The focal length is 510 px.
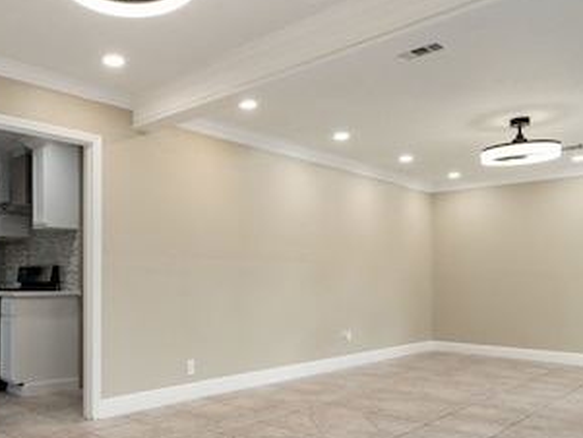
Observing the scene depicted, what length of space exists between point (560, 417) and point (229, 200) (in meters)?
3.43

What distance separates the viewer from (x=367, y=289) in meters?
7.23

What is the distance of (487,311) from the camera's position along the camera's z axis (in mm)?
8286

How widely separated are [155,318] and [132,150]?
147cm

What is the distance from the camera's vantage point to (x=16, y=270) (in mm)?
5801

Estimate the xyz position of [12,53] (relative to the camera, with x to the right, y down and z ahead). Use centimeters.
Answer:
(-188, -112, 331)

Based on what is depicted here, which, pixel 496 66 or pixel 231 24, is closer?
pixel 231 24

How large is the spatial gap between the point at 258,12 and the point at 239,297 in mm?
2879

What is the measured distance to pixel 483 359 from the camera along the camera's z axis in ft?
25.6

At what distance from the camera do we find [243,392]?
4.95 meters

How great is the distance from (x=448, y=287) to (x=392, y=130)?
12.7 feet

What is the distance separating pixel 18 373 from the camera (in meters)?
4.37

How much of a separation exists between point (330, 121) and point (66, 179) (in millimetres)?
2661

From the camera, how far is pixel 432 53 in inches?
148

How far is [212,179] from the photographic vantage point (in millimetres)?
5026

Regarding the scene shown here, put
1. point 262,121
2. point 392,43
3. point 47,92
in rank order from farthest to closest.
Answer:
point 262,121 > point 47,92 > point 392,43

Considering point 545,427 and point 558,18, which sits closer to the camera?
point 558,18

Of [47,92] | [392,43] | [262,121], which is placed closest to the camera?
[392,43]

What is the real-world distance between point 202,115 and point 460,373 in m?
4.62

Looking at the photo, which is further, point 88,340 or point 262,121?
point 262,121

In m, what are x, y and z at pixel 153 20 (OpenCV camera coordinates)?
(-0.84, -1.17, 3.09)

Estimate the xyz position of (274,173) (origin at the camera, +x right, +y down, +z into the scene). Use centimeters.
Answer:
(-24, -48, 582)

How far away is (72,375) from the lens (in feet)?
15.9
